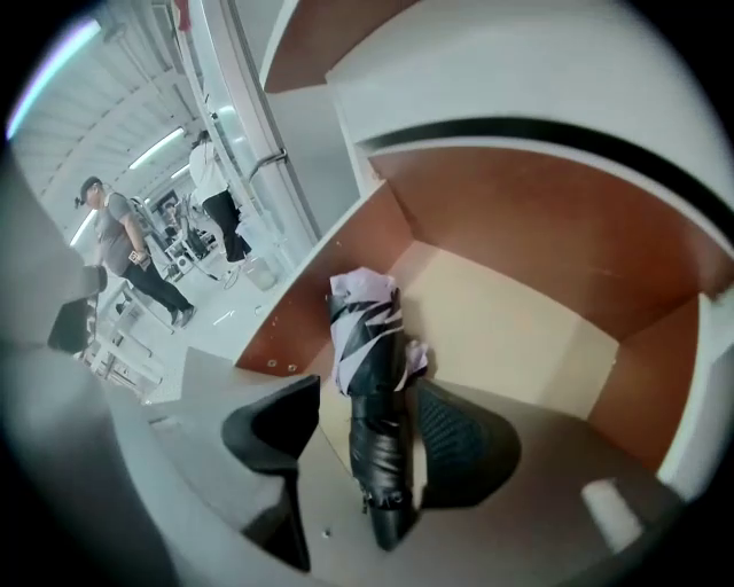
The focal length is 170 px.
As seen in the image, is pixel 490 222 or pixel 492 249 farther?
pixel 492 249

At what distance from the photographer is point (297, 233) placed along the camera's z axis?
332 mm

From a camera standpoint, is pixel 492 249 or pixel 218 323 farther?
pixel 218 323

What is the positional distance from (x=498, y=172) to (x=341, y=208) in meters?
0.343

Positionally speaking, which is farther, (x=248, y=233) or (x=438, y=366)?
(x=248, y=233)

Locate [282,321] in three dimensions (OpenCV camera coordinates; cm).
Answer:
(-8.7, 2.6, 16.3)

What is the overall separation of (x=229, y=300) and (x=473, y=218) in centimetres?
175.2

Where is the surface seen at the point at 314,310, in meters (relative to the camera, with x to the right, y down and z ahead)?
(-0.058, 0.015, 0.179)

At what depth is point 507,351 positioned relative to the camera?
0.125m

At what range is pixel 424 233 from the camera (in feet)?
0.655

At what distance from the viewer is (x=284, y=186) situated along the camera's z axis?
10.76 inches

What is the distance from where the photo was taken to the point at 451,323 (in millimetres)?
161

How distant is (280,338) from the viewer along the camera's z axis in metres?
0.169

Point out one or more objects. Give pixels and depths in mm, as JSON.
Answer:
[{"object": "black sleeve", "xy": [373, 401], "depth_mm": 113}, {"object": "pale floor", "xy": [515, 326], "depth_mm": 130}]

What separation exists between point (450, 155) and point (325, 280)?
15.1 cm

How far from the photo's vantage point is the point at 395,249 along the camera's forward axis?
0.693 ft

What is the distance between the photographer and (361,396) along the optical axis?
0.115 metres

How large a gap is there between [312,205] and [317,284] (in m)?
0.243
